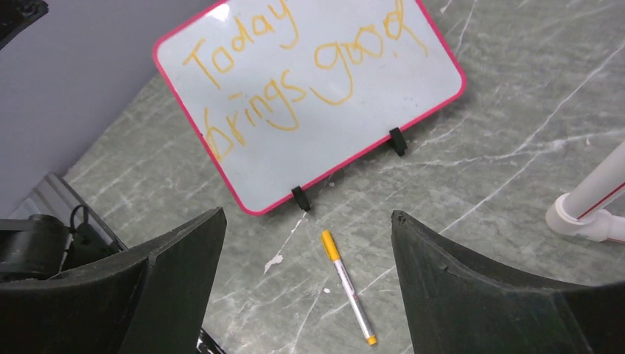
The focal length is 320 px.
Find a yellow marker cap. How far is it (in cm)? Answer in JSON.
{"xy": [326, 236], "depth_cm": 41.3}
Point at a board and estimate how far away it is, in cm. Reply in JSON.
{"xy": [298, 75], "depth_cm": 42.9}
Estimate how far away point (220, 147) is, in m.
0.434
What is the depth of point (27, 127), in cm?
59.5
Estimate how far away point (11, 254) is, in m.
0.380
